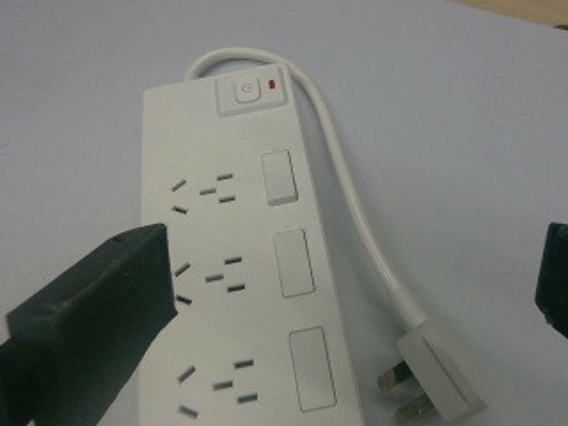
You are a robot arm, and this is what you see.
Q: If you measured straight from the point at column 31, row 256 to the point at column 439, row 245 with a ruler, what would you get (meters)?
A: roughly 0.22 m
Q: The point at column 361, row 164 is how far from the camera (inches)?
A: roughly 8 in
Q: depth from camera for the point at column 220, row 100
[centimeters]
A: roughly 21 cm
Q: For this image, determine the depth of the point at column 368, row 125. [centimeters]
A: roughly 22 cm
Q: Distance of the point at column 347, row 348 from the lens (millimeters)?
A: roughly 149 mm
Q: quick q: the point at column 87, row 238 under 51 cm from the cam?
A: yes
